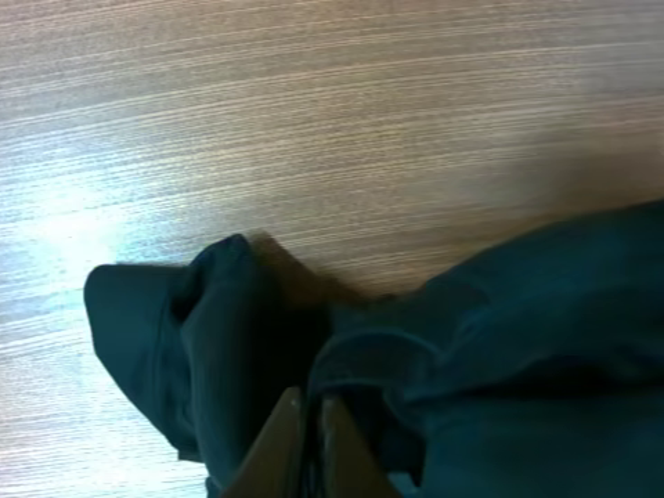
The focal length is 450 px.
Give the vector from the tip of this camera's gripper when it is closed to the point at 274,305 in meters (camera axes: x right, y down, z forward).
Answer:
(-0.034, 0.003, 0.202)

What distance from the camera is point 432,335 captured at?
27.5cm

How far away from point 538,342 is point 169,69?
0.31 m

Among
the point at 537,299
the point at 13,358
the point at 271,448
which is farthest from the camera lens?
the point at 13,358

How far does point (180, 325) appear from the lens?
287 mm

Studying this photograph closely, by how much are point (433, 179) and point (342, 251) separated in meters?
0.08

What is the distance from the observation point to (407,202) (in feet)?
1.07

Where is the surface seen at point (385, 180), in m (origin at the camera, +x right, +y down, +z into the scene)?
(0.038, -0.049, 0.325)

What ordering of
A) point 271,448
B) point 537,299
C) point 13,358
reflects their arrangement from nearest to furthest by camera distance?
point 271,448
point 537,299
point 13,358

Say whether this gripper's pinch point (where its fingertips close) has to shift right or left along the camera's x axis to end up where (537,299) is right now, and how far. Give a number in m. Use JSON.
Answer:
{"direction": "right", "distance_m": 0.130}

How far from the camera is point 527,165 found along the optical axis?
0.33 m

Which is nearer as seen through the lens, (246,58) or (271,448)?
(271,448)

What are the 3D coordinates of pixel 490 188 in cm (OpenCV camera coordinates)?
(11.4, -4.4, 32.9)

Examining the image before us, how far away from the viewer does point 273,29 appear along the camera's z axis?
1.046 ft

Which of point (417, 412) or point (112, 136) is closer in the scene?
point (417, 412)

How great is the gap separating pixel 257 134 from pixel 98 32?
0.444ft

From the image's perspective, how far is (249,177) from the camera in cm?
32.0

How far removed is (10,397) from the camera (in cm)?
31.2

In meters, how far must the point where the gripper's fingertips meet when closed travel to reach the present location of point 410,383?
0.20

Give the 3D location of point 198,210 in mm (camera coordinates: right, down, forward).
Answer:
(-96, -27, 318)

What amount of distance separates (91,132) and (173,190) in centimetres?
7.2

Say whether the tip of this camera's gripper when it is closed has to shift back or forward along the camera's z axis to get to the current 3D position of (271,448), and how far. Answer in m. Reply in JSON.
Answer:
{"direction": "back", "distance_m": 0.027}

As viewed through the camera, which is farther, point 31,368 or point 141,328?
point 31,368

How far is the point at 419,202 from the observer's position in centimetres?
32.6

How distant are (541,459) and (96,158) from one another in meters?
0.36

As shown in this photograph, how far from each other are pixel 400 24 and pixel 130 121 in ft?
0.67

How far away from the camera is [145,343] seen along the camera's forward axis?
290 millimetres
